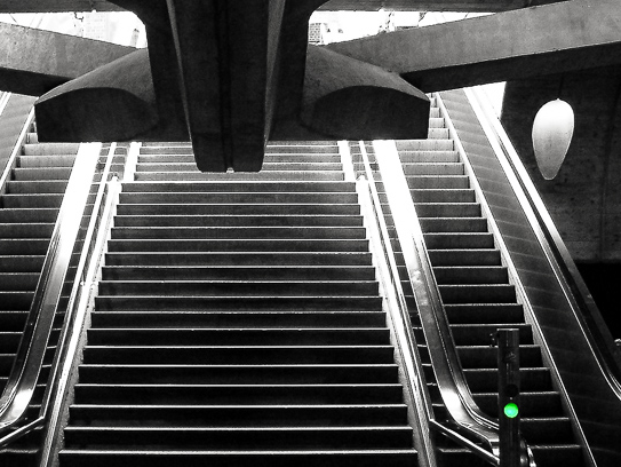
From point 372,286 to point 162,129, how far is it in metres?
3.14

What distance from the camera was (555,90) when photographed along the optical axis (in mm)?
13346

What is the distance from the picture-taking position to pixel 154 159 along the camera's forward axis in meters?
12.2

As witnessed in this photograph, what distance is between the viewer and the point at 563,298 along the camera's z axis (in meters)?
8.53

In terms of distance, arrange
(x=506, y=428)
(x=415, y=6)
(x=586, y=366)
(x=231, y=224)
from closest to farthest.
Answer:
(x=506, y=428)
(x=586, y=366)
(x=231, y=224)
(x=415, y=6)

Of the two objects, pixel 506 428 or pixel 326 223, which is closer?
pixel 506 428

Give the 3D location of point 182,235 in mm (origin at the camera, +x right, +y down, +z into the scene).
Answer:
(-1481, 20, 10099)

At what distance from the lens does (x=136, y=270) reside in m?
9.35

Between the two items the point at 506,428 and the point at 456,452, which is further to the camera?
the point at 456,452

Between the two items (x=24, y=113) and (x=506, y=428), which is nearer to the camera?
(x=506, y=428)

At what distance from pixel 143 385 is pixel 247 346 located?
110cm

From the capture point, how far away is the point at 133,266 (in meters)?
9.41

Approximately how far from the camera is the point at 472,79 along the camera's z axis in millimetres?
7149

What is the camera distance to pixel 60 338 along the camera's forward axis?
7597 millimetres

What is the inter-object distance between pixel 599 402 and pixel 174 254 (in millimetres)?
4587

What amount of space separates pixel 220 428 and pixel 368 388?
1.38 meters

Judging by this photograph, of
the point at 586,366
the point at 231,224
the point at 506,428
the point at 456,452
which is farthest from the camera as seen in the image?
the point at 231,224

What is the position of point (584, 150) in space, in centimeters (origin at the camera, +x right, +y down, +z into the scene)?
(412, -125, 1372)

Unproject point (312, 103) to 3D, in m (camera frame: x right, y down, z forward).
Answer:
(0.01, -0.97, 6.66)

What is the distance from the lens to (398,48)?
6.96m

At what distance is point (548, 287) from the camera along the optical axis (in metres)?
8.93

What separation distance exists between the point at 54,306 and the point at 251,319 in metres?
2.01

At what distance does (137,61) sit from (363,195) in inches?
189
